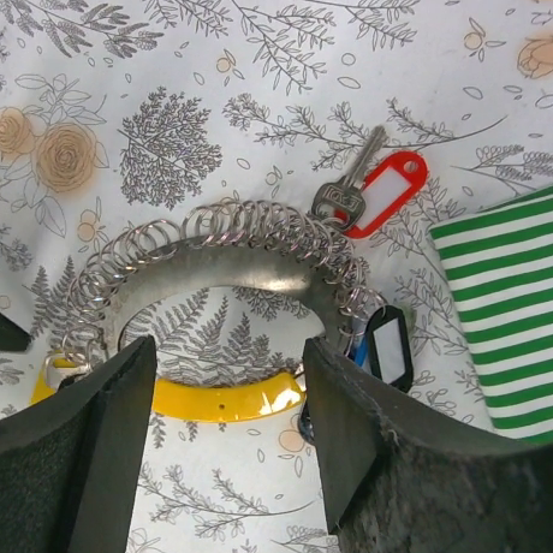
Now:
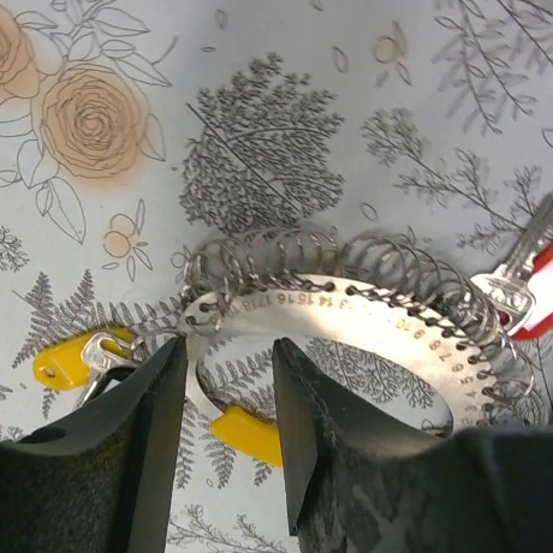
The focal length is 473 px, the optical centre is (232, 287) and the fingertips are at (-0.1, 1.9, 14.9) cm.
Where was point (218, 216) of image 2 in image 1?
[146, 194]
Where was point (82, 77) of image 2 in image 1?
[57, 132]
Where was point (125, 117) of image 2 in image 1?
[83, 147]
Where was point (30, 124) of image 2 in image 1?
[30, 167]
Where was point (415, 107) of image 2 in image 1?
[251, 90]
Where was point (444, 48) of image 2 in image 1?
[257, 53]
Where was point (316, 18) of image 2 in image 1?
[180, 61]
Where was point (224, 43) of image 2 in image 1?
[132, 90]
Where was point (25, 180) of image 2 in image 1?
[29, 203]
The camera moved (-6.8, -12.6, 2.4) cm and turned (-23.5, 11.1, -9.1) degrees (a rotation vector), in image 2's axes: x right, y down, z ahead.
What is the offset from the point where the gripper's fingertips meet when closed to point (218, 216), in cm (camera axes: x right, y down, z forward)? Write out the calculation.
In image 1: (146, 194)
Lens distortion: small
Without the rotation = (146, 194) rotated by (23.5, -11.1, 9.1) degrees = (55, -80)
Shift in y = -80 - 216 = -296 px
Pixels from centre = -80 - 287 = -367 px
Depth = (focal length * move down - pixels from centre * move ahead) / shift = (473 * (-12.6) - (-367) * 2.4) / (-296) = (-5959.8 - (-880.8)) / (-296) = -5079 / (-296) = 17.2 cm
Right of the camera = (x - centre x) * depth / focal length = (218 - 232) * 17.2 / 473 = -0.5 cm
Down from the camera = (y - centre y) * depth / focal length = (216 - 287) * 17.2 / 473 = -2.6 cm
Offset = (right, down, depth) - fingertips = (-0.5, -2.6, 17.2) - (-0.1, 1.9, 14.9) = (-0.4, -4.5, 2.3) cm
Between the fingers? no
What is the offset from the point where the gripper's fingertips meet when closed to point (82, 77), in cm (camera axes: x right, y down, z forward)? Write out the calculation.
In image 1: (57, 132)
Lens distortion: small
Without the rotation = (57, 132) rotated by (23.5, -11.1, 9.1) degrees = (-75, -223)
Shift in y = -223 - 77 = -300 px
Pixels from centre = -223 - 287 = -510 px
Depth = (focal length * move down - pixels from centre * move ahead) / shift = (473 * (-12.6) - (-510) * 2.4) / (-300) = (-5959.8 - (-1224)) / (-300) = -4735.8 / (-300) = 15.8 cm
Right of the camera = (x - centre x) * depth / focal length = (82 - 232) * 15.8 / 473 = -5.0 cm
Down from the camera = (y - centre y) * depth / focal length = (77 - 287) * 15.8 / 473 = -7.0 cm
Offset = (right, down, depth) - fingertips = (-5.0, -7.0, 15.8) - (-0.1, 1.9, 14.9) = (-4.9, -8.9, 0.9) cm
Between the fingers? no
